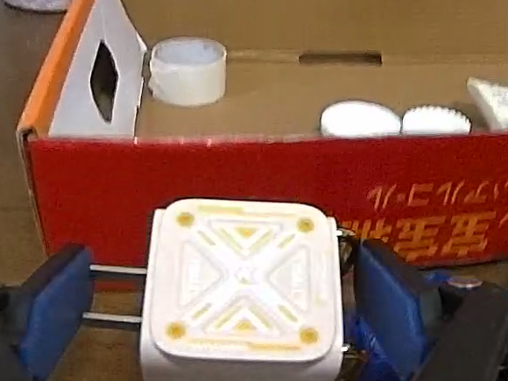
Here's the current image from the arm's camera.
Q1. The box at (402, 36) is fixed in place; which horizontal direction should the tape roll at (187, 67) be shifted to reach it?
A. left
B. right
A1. B

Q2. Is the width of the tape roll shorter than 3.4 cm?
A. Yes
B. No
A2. B

